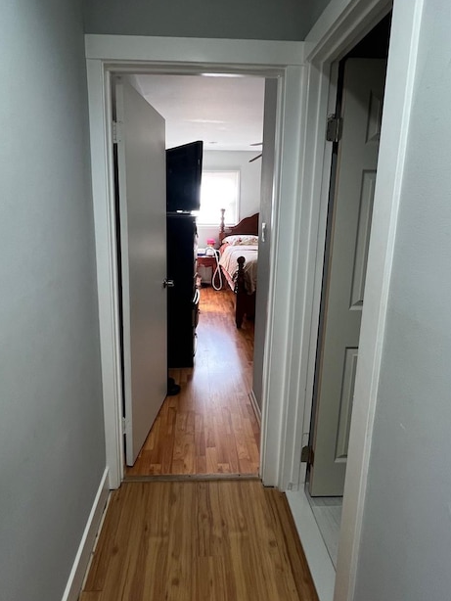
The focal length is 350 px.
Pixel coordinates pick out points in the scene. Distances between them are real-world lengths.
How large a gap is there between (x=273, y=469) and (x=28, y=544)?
121 cm

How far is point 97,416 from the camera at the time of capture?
1623mm

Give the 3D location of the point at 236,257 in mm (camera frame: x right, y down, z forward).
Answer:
(133, -602, 4716)

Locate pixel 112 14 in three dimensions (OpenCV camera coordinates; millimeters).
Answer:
(-453, -1155, 1289)

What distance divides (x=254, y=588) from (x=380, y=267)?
133 centimetres

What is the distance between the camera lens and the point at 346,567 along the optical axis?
113 centimetres

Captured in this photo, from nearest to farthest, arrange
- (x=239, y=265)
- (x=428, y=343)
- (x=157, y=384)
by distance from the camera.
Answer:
(x=428, y=343)
(x=157, y=384)
(x=239, y=265)

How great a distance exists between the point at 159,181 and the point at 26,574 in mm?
1896

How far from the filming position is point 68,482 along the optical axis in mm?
1272

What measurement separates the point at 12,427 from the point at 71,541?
0.72 metres

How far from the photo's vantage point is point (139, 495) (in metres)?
1.84

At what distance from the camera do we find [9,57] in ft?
2.50

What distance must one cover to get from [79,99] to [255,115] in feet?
9.66

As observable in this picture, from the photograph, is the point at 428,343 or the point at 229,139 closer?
the point at 428,343

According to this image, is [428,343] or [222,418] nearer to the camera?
[428,343]

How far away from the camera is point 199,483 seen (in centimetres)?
194

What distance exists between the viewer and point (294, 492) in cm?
189

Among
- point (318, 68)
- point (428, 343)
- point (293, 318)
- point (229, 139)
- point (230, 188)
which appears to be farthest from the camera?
point (230, 188)

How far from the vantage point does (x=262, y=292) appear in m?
2.31

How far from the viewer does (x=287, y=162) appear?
59.0 inches

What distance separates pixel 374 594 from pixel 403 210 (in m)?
0.97

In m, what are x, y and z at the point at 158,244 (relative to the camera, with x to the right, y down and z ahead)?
(-0.43, -0.38, 2.23)

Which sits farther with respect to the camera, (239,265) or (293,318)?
(239,265)
